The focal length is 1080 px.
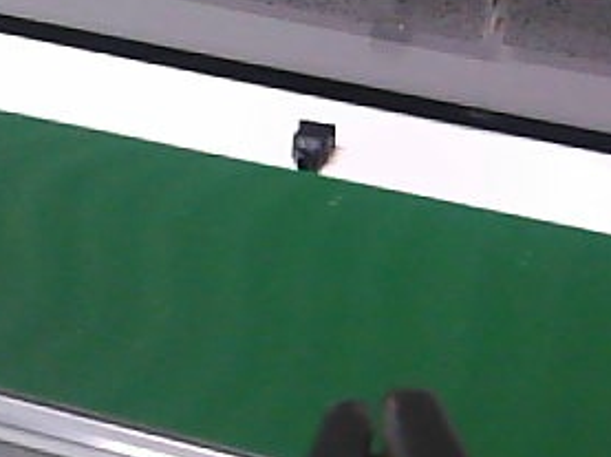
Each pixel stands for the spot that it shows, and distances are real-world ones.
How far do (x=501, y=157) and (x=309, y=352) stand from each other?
10.11 inches

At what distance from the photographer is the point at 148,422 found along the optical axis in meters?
0.340

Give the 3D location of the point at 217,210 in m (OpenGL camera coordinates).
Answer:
(-0.034, 0.007, -0.428)

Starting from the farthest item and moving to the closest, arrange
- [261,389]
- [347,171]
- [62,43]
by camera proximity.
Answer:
[62,43]
[347,171]
[261,389]

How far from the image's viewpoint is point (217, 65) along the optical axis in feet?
2.154

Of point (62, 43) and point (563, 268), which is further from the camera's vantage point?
point (62, 43)

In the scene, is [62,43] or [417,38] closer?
[417,38]

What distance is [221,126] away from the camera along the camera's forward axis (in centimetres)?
60.8

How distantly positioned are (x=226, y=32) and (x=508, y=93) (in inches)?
6.70

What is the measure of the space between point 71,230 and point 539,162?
0.273m

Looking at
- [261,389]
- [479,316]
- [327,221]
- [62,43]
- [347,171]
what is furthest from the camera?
[62,43]

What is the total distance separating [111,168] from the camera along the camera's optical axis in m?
0.451

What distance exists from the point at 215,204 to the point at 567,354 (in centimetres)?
15.1

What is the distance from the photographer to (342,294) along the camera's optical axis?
15.31 inches

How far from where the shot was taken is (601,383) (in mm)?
354

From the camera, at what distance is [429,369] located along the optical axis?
35.9cm

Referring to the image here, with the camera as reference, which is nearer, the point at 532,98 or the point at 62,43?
the point at 532,98

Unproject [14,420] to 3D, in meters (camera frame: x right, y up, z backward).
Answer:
(-0.091, -0.060, -0.353)

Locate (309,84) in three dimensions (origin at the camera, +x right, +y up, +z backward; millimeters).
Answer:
(3, 85, -641)

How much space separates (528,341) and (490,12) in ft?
0.789

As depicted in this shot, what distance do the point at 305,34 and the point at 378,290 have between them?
0.268 metres

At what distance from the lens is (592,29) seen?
544 mm

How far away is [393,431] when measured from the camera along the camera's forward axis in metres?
0.107
